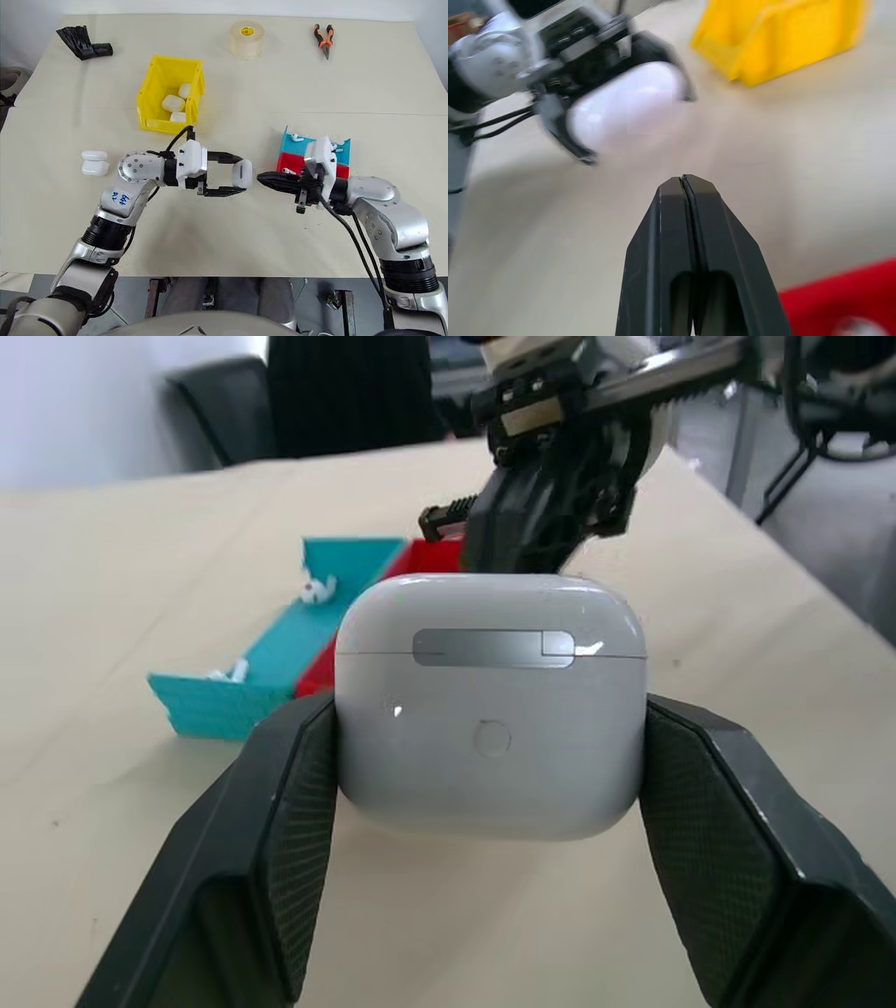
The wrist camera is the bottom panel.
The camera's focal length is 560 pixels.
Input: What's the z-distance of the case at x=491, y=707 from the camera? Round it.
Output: About 0.09 meters.
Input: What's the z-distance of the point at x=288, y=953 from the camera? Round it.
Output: About 0.07 meters.
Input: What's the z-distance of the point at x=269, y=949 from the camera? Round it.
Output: About 0.06 meters.
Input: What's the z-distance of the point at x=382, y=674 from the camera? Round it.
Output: About 0.09 meters.
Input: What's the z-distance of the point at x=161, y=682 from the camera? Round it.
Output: About 0.26 meters.
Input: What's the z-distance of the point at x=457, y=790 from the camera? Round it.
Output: About 0.09 meters.
